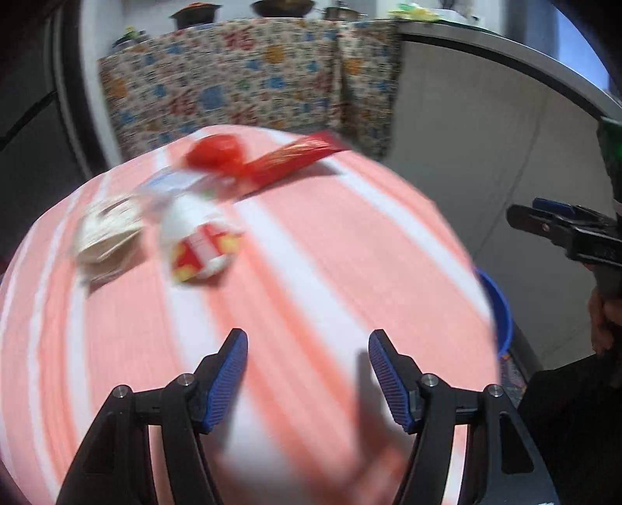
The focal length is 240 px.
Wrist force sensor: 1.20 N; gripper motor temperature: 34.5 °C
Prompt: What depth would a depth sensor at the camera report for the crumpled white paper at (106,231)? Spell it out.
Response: Thirteen centimetres.

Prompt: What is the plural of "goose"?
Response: Geese

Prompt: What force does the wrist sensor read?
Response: The wrist force sensor reads 1.20 N.

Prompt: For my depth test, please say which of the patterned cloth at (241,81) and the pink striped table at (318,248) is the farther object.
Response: The patterned cloth.

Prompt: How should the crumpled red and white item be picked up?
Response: Close the jaws gently around its sides so it isn't crushed further.

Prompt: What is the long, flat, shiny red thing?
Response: It looks like a shiny red wrapper or packet.

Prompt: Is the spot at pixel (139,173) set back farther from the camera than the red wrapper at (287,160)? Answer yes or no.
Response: Yes.

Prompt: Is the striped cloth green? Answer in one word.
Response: No

